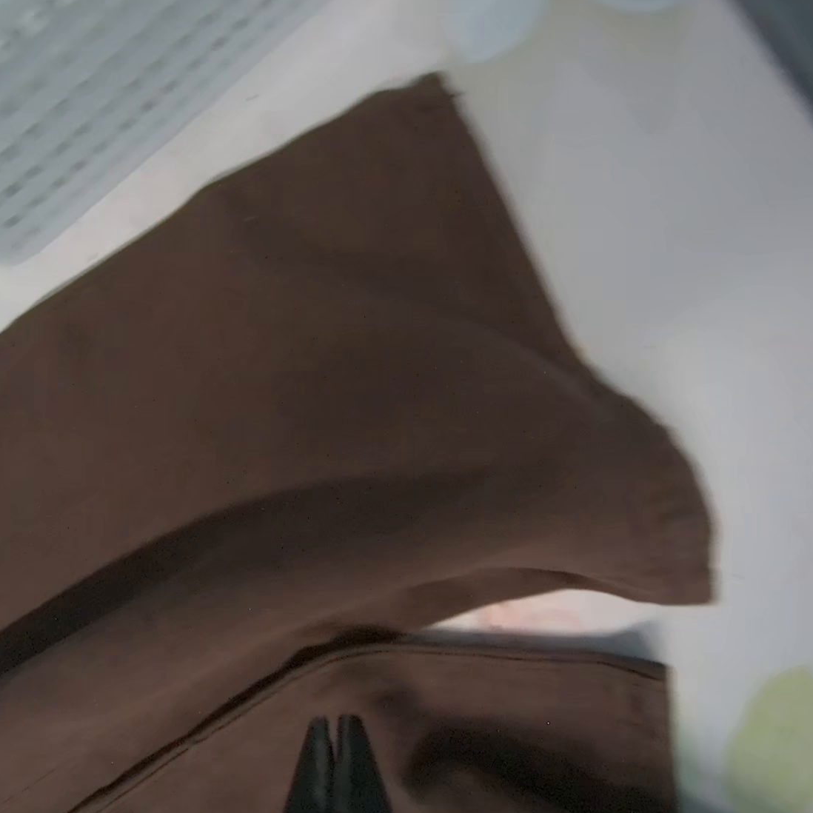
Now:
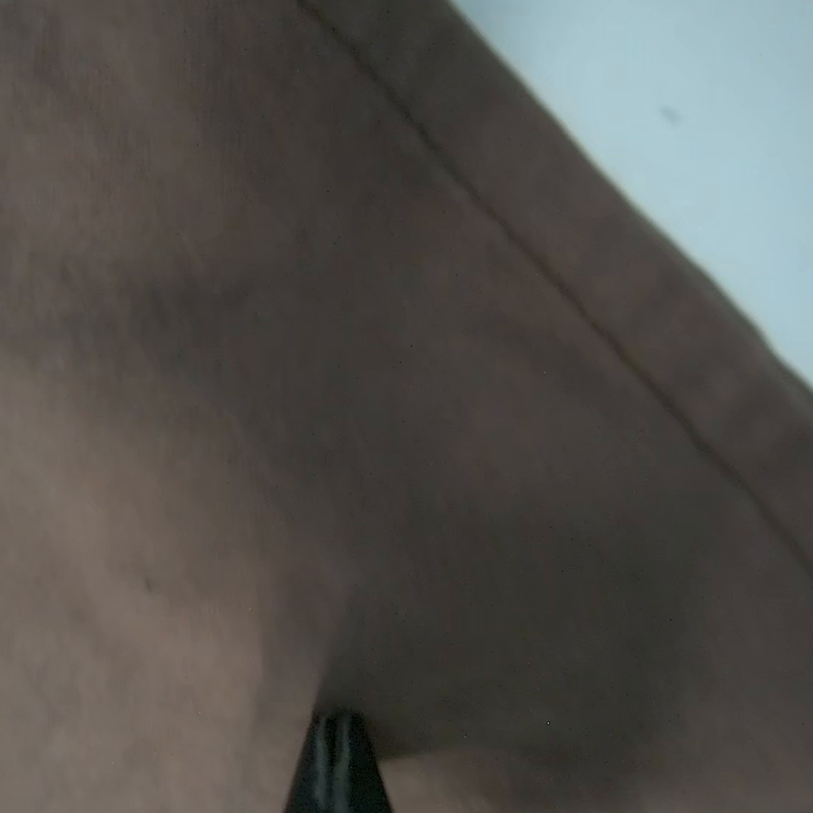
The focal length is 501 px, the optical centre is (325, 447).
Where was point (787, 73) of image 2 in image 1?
[682, 339]
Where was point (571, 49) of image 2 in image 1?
[614, 306]
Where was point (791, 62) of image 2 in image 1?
[684, 336]
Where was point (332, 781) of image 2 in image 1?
on the gripper
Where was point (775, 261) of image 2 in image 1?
[675, 400]
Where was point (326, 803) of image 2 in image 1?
on the gripper
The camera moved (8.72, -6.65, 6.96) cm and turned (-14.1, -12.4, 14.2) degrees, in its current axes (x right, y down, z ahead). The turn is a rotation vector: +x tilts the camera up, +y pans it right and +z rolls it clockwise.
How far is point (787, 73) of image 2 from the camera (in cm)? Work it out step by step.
Match in image 1: (682, 339)
Lens distortion: small, but non-square pixels can throw off triangulation
Estimated depth ~ 6.2 cm
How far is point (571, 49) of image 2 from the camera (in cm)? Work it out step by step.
Match in image 1: (614, 306)
Lens distortion: small, but non-square pixels can throw off triangulation
Estimated depth ~ 6.8 cm
